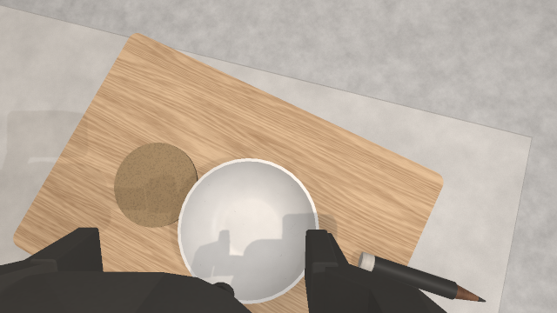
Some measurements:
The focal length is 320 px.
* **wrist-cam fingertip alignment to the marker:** 15.9 cm right, then 11.9 cm down
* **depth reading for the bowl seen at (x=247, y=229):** 33.9 cm
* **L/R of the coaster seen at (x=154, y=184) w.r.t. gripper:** left
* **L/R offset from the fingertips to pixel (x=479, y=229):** 23.1 cm right
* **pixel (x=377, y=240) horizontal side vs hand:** right
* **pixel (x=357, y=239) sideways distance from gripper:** 10.8 cm right
